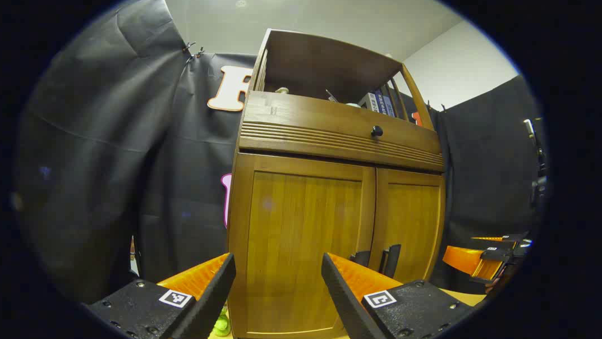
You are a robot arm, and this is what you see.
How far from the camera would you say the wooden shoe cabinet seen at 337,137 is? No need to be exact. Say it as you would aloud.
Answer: thirty-four centimetres
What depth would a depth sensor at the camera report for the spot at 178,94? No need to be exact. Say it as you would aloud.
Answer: fifty-seven centimetres
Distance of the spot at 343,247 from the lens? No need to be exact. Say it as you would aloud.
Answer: thirty centimetres
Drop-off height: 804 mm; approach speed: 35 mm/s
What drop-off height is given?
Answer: The drop-off height is 804 mm.
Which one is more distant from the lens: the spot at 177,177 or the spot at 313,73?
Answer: the spot at 313,73
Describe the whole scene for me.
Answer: A tall brown wooden cabinet with two doors, a drawer and an open top shelf stands in the middle of the view. Dark sheets hang on the walls around it, with a pale letter-shaped decoration to the left of the cabinet. Two black and orange gripper fingers with printed square markers reach in from the bottom of the picture.
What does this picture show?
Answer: It shows a brown wooden cabinet in front of dark wall coverings, seen from low down past two black and orange gripper fingers.
